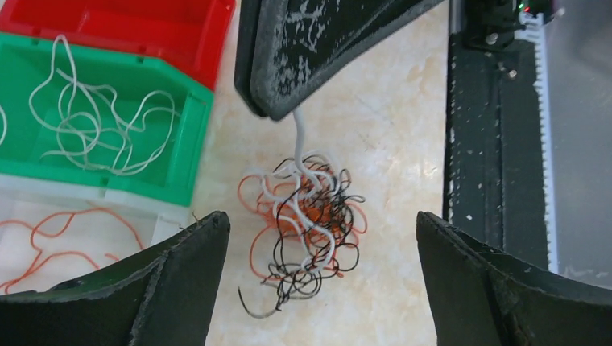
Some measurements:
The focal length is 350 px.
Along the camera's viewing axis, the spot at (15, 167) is 11.0 in out.
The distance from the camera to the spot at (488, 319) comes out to 3.2 in.
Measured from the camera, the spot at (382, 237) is 14.6 in away.
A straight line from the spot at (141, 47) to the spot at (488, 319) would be 13.3 in long.
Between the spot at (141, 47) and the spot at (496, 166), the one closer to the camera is the spot at (141, 47).
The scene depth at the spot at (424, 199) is 15.2 in.
